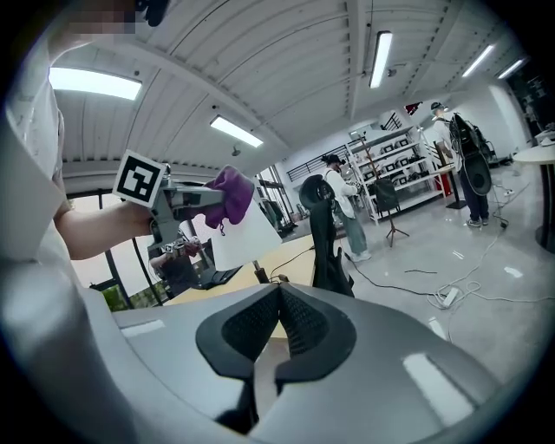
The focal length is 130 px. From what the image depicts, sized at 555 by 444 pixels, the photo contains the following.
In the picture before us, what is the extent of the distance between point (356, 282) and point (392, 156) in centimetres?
305.1

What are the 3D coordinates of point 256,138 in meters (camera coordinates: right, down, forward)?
(-0.428, -1.510, 2.193)

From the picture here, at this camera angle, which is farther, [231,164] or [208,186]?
[231,164]

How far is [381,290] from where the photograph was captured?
0.984m

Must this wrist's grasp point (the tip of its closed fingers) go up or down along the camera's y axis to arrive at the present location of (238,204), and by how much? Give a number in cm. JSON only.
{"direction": "up", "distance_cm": 8.5}

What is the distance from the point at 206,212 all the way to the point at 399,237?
2496mm

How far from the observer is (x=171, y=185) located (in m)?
0.166

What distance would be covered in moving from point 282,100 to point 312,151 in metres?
3.608

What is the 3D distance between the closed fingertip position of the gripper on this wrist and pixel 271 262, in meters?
0.781

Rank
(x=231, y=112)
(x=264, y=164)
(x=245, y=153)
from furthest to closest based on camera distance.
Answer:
(x=264, y=164), (x=245, y=153), (x=231, y=112)

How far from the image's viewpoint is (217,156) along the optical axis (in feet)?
9.297

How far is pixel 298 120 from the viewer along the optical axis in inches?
101.85

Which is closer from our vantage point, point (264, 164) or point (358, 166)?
point (358, 166)

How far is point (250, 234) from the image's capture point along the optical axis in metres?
0.311

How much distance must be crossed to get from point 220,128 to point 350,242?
241.5cm

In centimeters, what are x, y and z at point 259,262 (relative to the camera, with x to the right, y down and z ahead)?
(-14.8, 32.5, 95.9)

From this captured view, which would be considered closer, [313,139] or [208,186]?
[208,186]

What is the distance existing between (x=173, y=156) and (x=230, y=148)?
4.178ft

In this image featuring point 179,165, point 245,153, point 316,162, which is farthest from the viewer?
point 316,162

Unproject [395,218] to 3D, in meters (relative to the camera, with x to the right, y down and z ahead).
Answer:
(2.527, -0.029, 2.290)

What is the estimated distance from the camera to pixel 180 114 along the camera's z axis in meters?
1.300

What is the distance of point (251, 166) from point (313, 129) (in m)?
2.283

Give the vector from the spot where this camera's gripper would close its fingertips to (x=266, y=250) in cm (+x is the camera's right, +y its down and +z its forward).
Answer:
(-2.3, 2.1, 20.3)

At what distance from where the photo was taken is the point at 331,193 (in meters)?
0.683

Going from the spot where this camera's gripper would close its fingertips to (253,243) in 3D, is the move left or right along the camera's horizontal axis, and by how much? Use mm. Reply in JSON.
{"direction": "left", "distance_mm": 54}

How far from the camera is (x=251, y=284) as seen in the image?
2.025ft

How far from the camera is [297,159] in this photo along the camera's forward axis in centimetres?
544.2
